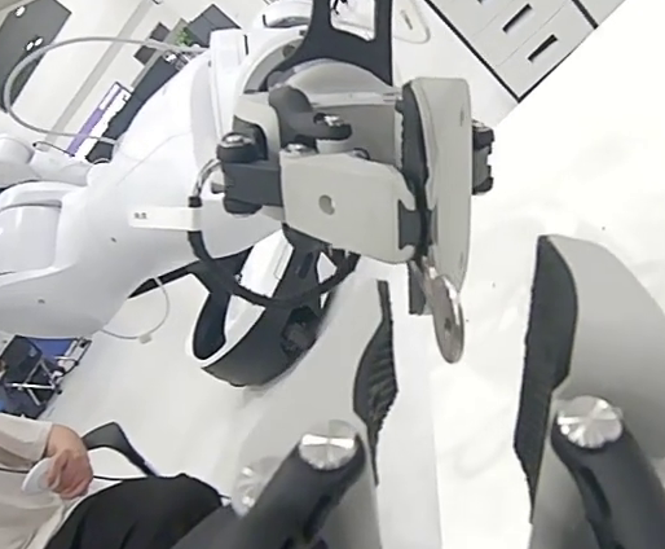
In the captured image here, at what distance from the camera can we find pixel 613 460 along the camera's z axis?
0.253ft

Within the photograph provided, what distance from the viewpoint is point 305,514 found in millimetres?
81

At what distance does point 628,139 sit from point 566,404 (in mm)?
345

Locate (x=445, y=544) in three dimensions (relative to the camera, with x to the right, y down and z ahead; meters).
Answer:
(0.059, 0.139, 0.311)

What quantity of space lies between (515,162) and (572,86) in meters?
0.077

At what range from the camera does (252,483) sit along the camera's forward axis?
8.8 centimetres

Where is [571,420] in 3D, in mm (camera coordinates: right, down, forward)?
(34, 21, 84)

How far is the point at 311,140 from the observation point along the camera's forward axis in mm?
193

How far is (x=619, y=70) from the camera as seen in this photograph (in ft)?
1.426

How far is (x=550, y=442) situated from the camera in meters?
0.084

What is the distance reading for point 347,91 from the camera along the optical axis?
0.687ft

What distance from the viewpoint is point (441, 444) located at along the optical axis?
0.362 metres

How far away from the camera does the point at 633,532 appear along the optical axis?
0.068 meters

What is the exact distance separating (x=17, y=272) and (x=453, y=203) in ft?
1.444

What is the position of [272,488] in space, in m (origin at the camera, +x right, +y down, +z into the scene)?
(-0.008, 0.029, 0.086)
